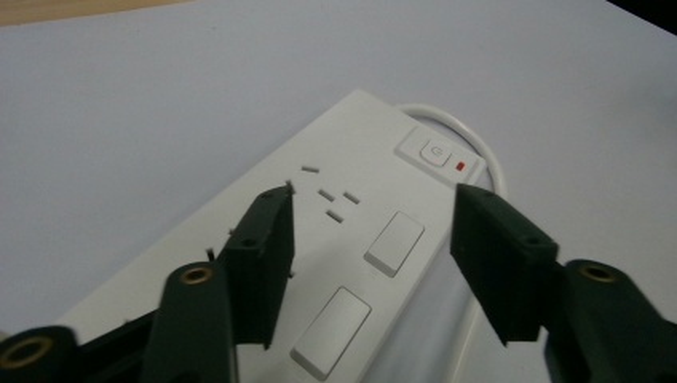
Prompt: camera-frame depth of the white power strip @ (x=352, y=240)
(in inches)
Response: ~5 inches

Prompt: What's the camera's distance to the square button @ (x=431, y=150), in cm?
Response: ~17 centimetres

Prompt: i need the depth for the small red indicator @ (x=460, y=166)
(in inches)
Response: ~7 inches

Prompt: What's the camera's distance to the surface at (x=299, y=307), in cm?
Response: ~12 centimetres

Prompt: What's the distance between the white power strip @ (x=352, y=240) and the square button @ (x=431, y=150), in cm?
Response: ~7 centimetres

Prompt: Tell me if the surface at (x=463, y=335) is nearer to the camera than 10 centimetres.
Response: No

